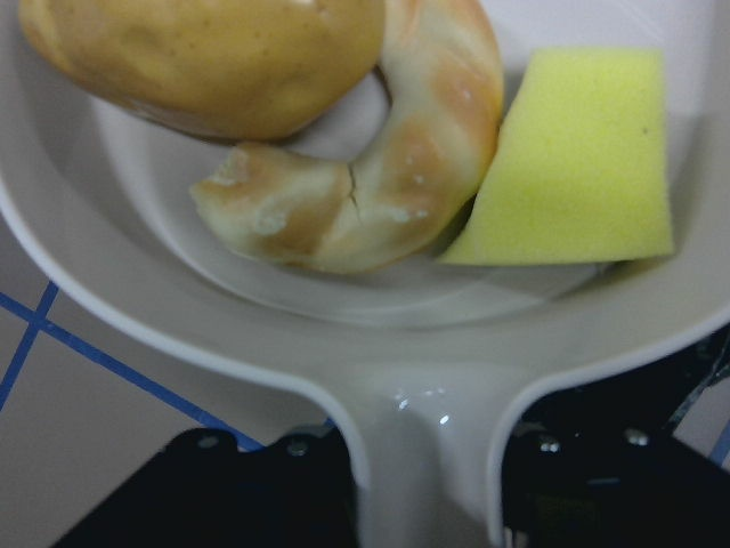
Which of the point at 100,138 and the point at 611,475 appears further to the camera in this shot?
the point at 100,138

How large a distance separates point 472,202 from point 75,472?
1.263 ft

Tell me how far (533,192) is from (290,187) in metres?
0.067

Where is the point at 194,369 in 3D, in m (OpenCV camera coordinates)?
(-0.132, 0.071, 0.391)

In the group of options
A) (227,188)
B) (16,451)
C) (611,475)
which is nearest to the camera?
(611,475)

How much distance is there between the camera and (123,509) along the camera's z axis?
87 millimetres

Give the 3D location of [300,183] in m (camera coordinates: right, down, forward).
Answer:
(-0.021, -0.025, 0.150)

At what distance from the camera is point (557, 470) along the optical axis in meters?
0.099

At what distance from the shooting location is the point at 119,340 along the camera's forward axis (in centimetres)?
39.7

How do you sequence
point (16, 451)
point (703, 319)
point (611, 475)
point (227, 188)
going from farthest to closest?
point (16, 451) > point (227, 188) > point (703, 319) > point (611, 475)

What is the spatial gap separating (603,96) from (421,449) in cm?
10.5

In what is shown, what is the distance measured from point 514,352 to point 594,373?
0.88 inches

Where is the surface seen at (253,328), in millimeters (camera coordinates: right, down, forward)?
(-34, 16, 149)

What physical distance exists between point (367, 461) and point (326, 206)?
0.237 ft

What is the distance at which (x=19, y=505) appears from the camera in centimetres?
40.0

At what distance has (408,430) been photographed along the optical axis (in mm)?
118

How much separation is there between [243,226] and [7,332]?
35.6 cm

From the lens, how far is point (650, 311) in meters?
0.139

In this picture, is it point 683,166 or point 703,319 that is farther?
point 683,166

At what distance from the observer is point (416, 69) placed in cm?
14.9

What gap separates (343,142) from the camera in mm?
178

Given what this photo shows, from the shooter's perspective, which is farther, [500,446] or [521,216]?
[521,216]

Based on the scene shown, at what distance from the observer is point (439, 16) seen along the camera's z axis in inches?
5.81
